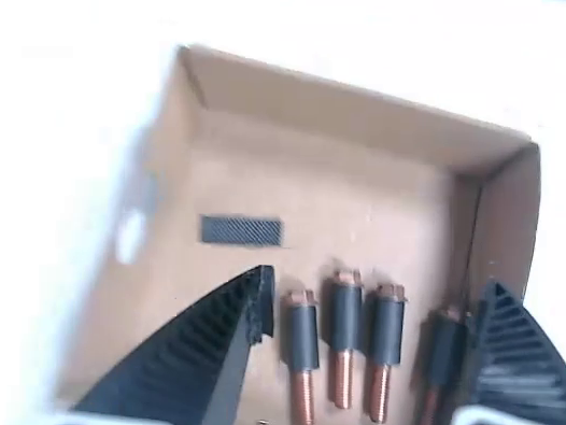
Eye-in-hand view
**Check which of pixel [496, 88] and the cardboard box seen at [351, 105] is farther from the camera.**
pixel [496, 88]

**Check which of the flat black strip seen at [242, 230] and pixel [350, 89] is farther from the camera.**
the flat black strip seen at [242, 230]

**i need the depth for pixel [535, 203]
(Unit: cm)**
around 23.0 cm

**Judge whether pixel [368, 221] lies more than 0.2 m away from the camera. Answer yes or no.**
yes

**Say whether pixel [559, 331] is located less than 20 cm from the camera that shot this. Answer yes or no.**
no

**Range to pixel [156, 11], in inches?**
around 13.2 in

